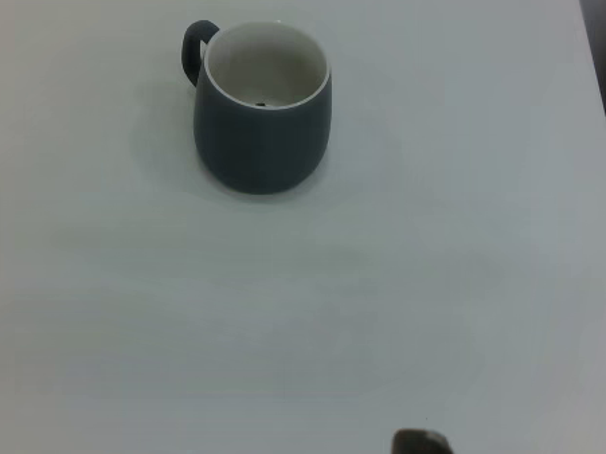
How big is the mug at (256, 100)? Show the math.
Physical size ≈ 10.9 cm
Endpoints: (256, 23), (256, 192)
Size in pixels = 192 - 23 = 169 px
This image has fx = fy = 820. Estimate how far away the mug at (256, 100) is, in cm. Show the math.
Depth = focal length × physical size / size in pixels = 820 × 10.9 / 169 = 52.9 cm
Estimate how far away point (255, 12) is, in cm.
63.5
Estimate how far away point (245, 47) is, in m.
0.531
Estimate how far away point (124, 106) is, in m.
0.581
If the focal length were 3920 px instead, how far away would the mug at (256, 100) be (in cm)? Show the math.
Depth = focal length × physical size / size in pixels = 3920 × 10.9 / 169 = 252.8 cm
